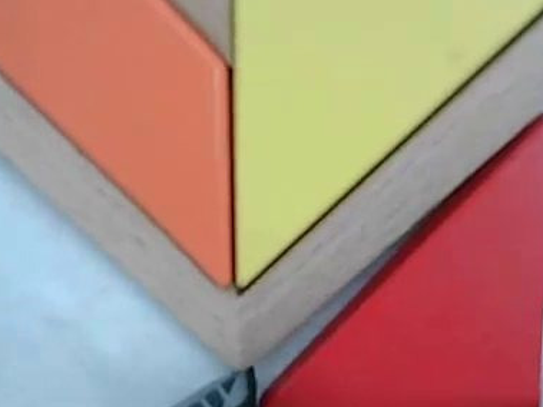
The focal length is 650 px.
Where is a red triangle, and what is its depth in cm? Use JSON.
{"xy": [464, 315], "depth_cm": 11.1}
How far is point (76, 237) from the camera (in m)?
0.116
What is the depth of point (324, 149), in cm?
10.2
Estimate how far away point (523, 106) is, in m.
0.099
